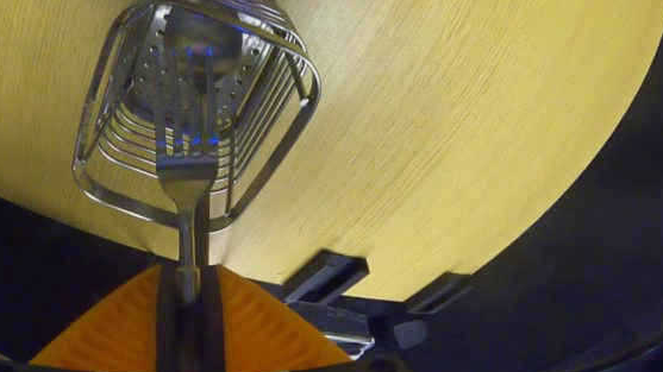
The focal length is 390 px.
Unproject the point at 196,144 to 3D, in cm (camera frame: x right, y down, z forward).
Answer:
(-5.1, -1.8, 14.1)

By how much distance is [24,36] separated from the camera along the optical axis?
0.168 m

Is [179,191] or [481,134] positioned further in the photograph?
[481,134]

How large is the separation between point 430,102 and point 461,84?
2.7 cm

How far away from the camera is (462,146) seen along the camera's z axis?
0.297 meters

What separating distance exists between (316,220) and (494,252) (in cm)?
24.0

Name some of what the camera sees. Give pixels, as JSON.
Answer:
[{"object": "silver wire cutlery holder", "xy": [196, 98]}]

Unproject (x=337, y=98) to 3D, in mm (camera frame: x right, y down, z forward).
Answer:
(5, -64, 247)

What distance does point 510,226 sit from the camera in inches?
15.45

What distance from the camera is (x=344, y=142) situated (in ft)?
0.898

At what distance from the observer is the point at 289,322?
11.0 centimetres

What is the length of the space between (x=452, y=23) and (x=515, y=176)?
179 millimetres

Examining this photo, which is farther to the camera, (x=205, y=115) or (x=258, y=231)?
(x=258, y=231)

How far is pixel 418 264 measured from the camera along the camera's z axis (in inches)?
15.78

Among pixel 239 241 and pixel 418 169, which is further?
pixel 239 241

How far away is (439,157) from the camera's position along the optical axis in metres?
0.300

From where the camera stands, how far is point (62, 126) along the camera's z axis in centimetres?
22.2

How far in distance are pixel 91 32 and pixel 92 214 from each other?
7.36 inches
